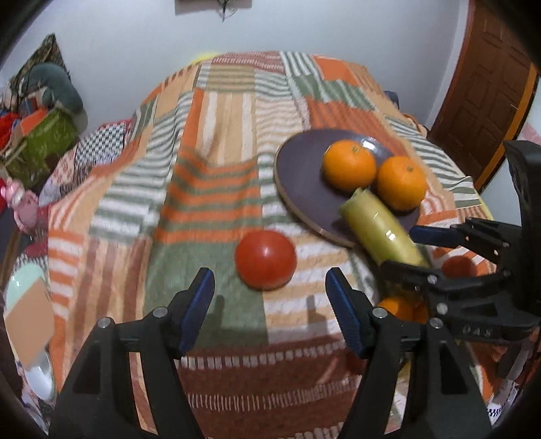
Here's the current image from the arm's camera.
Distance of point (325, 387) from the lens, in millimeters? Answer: 109 millimeters
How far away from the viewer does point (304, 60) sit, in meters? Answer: 0.458 meters
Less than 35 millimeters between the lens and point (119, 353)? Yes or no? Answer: no
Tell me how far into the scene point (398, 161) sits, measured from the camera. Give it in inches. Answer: 7.7 inches
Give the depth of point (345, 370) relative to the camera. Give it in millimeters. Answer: 118 millimeters
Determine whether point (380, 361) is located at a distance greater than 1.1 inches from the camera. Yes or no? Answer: yes
